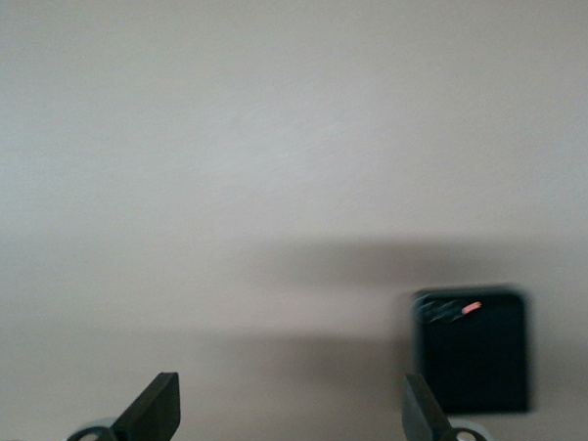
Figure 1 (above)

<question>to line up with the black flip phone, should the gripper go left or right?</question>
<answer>Right</answer>
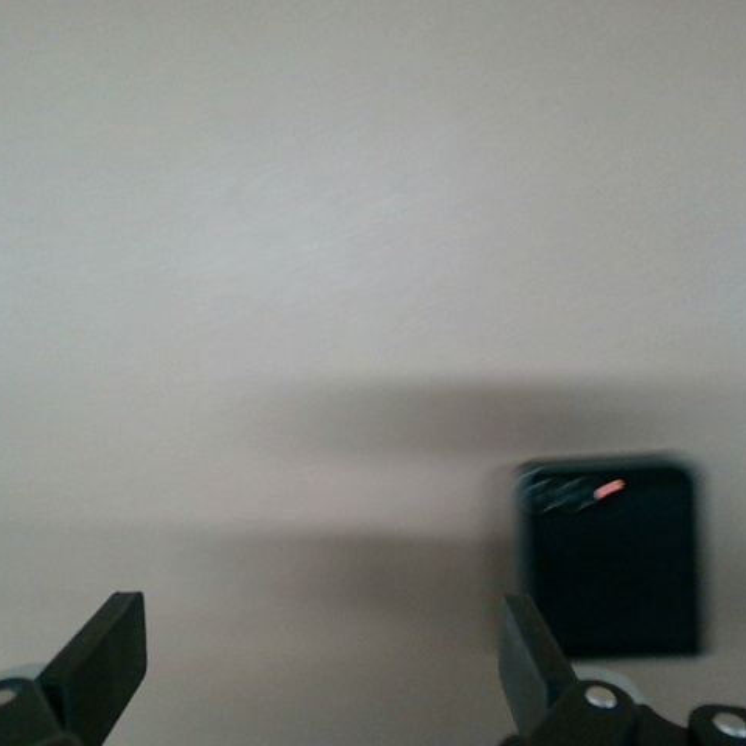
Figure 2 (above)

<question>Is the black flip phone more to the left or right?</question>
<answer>Right</answer>
